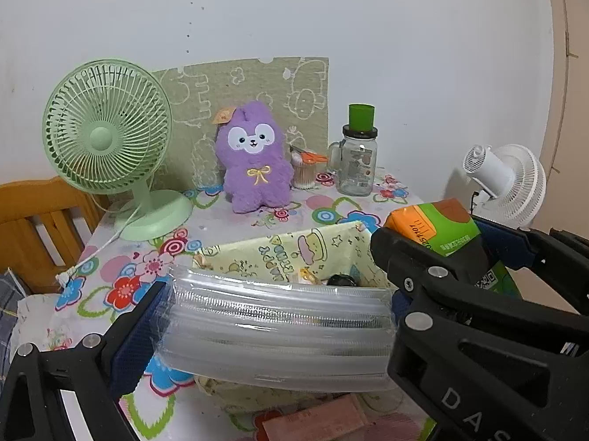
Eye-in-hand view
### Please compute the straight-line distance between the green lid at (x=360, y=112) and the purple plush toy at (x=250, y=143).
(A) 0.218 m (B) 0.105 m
(A)

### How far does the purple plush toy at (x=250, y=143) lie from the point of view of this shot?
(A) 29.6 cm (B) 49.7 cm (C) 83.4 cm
(B)

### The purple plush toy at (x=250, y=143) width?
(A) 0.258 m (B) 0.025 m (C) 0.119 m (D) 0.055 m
(C)

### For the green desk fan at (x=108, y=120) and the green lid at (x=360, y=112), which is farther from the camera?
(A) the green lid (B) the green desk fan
(A)

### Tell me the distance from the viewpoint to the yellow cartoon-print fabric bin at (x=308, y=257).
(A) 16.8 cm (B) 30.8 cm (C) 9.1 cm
(B)

